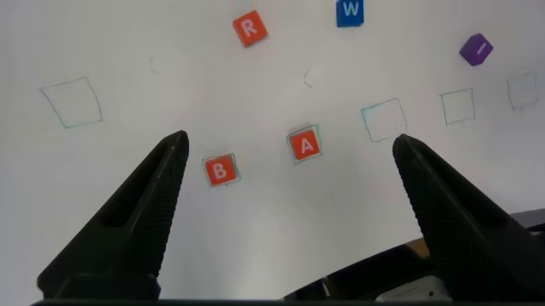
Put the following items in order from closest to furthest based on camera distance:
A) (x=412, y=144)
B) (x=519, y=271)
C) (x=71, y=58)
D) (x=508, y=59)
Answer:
(x=519, y=271) < (x=412, y=144) < (x=71, y=58) < (x=508, y=59)

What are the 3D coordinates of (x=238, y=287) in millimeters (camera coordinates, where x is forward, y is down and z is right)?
(363, 180, -39)

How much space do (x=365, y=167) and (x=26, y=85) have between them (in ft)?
1.364

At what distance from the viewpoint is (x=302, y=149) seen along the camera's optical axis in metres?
0.343

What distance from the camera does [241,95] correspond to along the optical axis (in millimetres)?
337

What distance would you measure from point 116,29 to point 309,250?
0.361m

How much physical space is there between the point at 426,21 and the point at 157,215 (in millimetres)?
423

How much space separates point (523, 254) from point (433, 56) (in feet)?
1.252

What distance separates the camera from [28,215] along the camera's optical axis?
12.25 inches

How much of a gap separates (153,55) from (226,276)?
11.37 inches

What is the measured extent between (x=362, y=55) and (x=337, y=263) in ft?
0.937

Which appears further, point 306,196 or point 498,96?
point 498,96

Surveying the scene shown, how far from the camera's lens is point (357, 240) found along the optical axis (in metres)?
0.386

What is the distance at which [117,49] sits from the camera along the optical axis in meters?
0.308

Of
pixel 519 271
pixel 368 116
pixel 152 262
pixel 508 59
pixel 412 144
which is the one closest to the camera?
pixel 519 271

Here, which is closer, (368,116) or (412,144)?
(412,144)

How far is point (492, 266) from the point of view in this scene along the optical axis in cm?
6.9

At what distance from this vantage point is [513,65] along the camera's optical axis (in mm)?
400

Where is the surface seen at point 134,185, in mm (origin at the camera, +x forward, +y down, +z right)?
(90, 11, -44)

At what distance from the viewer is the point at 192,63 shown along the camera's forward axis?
32.3cm

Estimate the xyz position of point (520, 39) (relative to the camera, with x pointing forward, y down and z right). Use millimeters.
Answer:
(397, -164, 368)

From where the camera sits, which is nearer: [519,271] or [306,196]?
[519,271]

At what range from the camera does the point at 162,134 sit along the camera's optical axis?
0.326 meters
